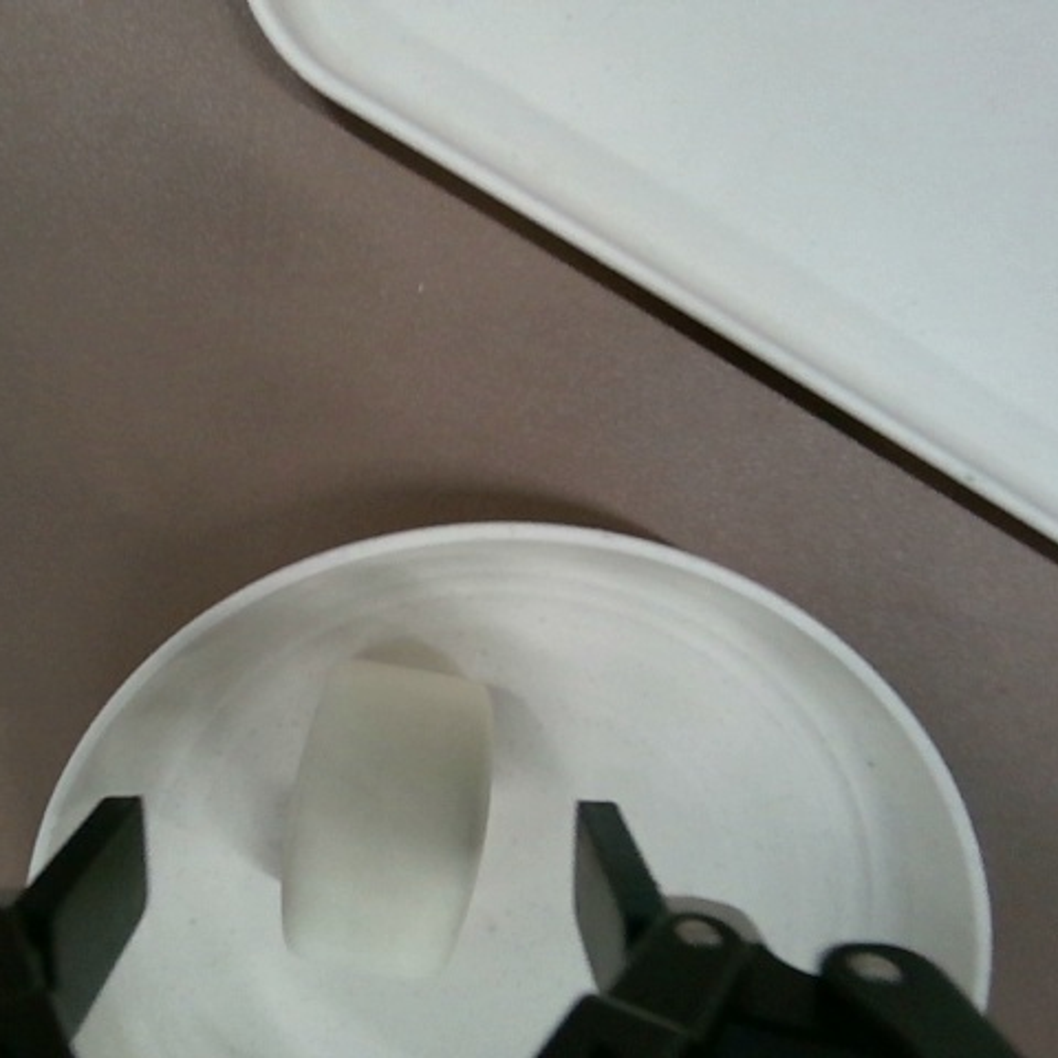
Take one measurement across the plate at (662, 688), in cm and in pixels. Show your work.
Actual size ≈ 17.4 cm
Edges: (37, 842), (926, 739)
Apparent size = √((926 - 37)² + (842 - 739)²) = 895 px
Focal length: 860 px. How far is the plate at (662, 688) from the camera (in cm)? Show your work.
Distance = focal length × actual size / apparent size = 860 × 17.4 / 895 = 16.7 cm
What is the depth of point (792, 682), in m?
0.170
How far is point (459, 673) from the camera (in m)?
0.179
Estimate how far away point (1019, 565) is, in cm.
17.6
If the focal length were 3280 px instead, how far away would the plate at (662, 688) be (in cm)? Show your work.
Distance = focal length × actual size / apparent size = 3280 × 17.4 / 895 = 63.8 cm
